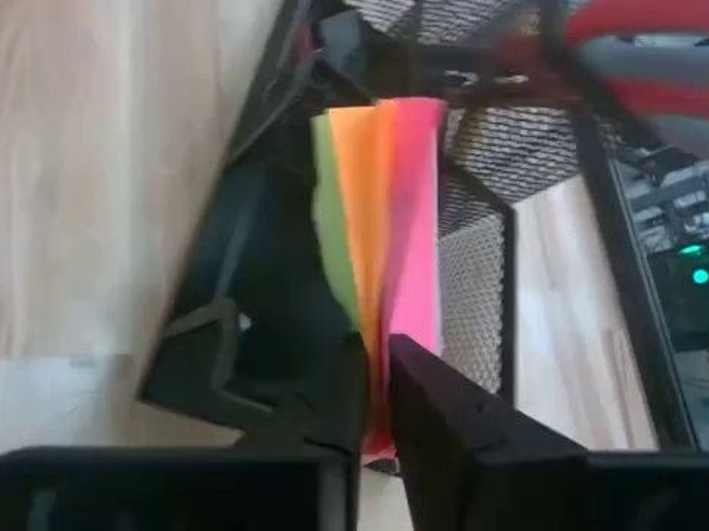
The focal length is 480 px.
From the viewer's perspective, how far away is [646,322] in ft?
1.206

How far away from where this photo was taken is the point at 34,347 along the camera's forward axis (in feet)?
0.397

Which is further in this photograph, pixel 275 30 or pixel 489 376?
pixel 275 30

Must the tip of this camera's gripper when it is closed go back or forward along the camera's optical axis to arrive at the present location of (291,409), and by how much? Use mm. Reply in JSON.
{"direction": "back", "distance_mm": 41}

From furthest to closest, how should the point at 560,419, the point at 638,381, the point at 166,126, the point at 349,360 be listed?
the point at 638,381, the point at 560,419, the point at 166,126, the point at 349,360

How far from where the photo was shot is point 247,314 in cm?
15.8

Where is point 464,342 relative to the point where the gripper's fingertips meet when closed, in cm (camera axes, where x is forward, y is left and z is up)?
(8.6, -3.9, -1.2)

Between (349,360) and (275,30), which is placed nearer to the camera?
(349,360)

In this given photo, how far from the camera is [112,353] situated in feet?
0.437

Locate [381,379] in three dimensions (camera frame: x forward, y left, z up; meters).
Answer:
(0.098, -0.005, -0.023)

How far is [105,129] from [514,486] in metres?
0.155

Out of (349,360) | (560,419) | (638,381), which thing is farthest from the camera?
(638,381)

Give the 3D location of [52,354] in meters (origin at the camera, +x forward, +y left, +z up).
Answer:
(0.123, 0.081, -0.024)

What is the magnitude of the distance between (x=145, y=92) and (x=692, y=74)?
162 mm

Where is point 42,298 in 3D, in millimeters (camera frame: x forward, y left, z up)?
(125, 85, -9)

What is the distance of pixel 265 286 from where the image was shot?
0.166m

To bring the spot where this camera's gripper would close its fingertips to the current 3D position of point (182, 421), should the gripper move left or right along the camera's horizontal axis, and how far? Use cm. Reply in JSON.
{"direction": "left", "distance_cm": 5.6}

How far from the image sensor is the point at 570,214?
365 millimetres

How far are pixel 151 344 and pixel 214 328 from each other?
0.019m

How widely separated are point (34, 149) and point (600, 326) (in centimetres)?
34.5

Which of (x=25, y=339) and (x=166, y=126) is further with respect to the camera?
(x=166, y=126)

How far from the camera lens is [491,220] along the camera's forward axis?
20.0cm

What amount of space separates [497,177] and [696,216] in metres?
2.989

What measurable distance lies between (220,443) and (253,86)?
5.43 inches

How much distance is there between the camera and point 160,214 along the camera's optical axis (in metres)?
0.155

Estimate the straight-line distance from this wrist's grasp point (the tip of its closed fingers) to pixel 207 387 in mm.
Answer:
58

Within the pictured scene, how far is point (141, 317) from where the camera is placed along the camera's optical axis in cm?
14.1
